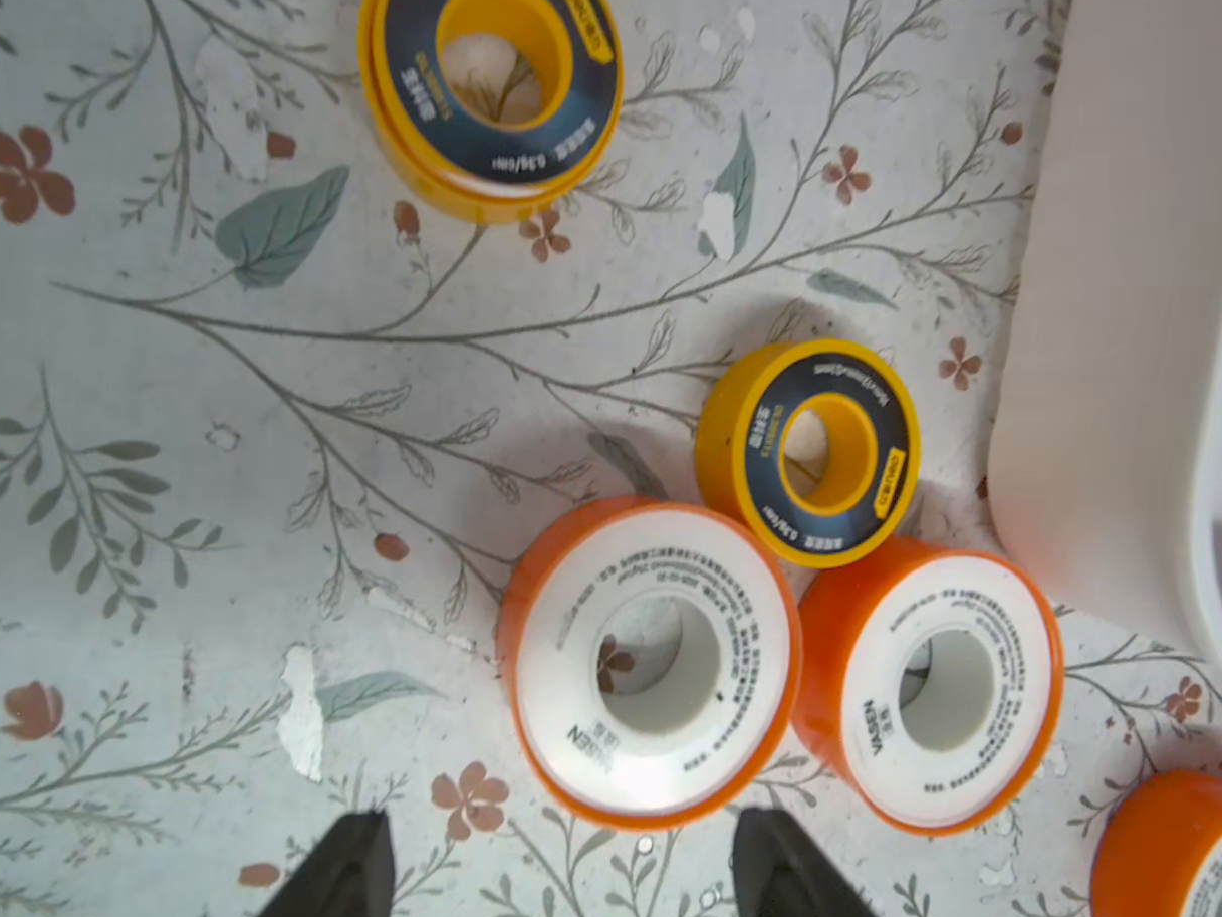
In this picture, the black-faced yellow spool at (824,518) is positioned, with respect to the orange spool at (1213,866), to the left.
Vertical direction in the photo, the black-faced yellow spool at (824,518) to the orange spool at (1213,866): down.
